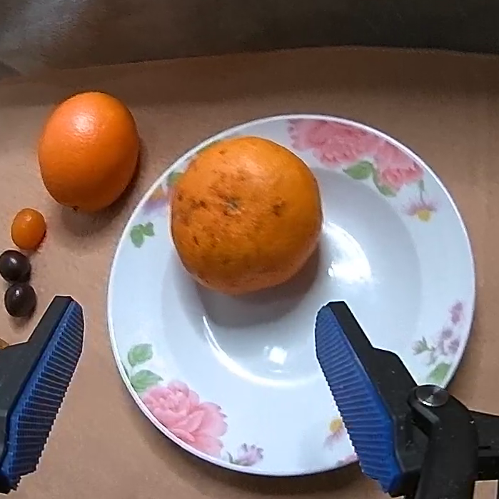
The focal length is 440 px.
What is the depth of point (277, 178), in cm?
18.9
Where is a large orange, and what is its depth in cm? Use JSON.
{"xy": [246, 218], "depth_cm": 18.6}
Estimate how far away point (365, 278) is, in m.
0.206
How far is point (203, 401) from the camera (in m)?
0.196
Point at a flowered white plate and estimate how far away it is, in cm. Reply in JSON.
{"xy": [226, 373], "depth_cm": 20.9}
